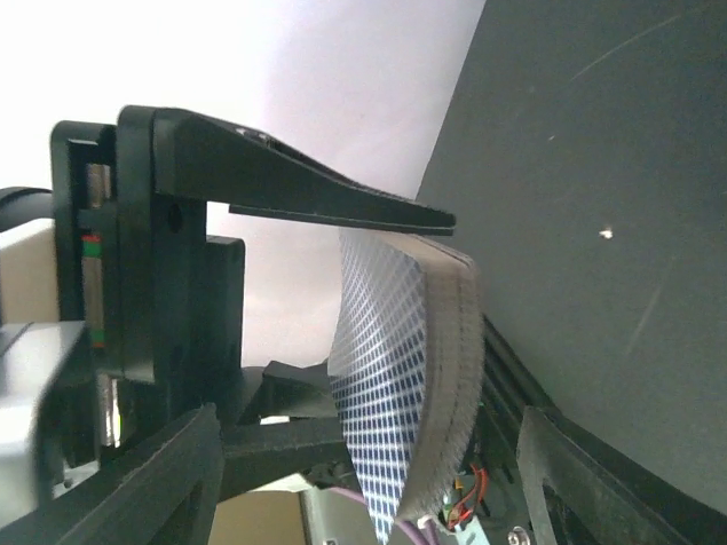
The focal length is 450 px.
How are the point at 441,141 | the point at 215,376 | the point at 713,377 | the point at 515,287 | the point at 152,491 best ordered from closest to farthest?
1. the point at 152,491
2. the point at 215,376
3. the point at 713,377
4. the point at 515,287
5. the point at 441,141

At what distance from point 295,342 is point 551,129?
19.22 inches

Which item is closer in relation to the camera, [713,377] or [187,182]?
[187,182]

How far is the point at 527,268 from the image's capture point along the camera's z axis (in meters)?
0.331

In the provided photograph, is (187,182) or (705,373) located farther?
(705,373)

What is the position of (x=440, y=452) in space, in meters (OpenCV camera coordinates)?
(0.016, 0.037, 0.091)

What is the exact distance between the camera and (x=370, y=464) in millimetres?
108

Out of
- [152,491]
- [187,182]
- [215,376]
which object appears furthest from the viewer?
[215,376]

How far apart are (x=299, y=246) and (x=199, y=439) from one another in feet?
1.718

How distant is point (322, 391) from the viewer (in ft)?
0.554

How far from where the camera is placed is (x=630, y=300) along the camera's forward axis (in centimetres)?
25.1

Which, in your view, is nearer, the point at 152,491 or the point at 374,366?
the point at 152,491

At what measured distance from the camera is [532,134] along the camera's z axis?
0.339 m

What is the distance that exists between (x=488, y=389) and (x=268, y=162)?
290 millimetres

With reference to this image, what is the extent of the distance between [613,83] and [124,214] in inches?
11.37

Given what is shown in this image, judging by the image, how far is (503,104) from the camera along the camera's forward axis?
378 mm

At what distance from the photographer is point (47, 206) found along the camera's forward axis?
0.131 metres

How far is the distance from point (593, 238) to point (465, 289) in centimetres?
22.8

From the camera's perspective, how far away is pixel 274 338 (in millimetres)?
676

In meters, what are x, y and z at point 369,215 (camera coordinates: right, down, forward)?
(0.002, -0.015, 0.118)

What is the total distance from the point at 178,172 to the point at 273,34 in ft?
1.356

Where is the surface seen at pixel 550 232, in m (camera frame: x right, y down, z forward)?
(0.130, -0.028, 0.314)

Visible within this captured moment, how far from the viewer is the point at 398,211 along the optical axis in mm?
120
